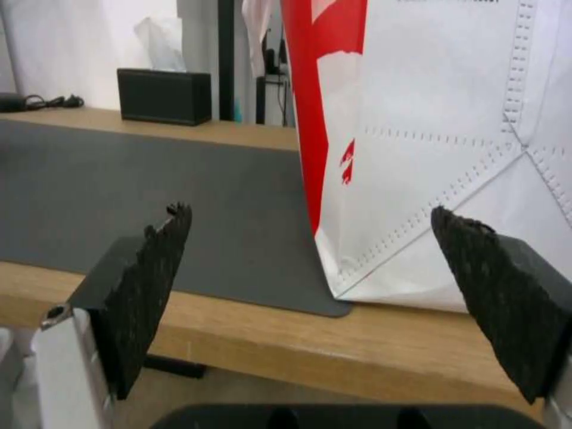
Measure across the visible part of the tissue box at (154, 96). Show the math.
Real size ≈ 23.3 cm
Endpoints: (119, 94), (211, 100)
Size in pixels = sqrt((211 - 119)^2 + (100 - 94)^2) = 92 px
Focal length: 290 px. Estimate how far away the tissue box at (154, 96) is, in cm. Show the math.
Depth = focal length * real size / size in pixels = 290 * 23.3 / 92 = 73.4 cm
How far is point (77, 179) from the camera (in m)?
0.420
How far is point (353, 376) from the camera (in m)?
0.196
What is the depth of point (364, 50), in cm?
18.2
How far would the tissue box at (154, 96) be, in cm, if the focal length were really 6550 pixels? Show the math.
Depth = focal length * real size / size in pixels = 6550 * 23.3 / 92 = 1658.9 cm
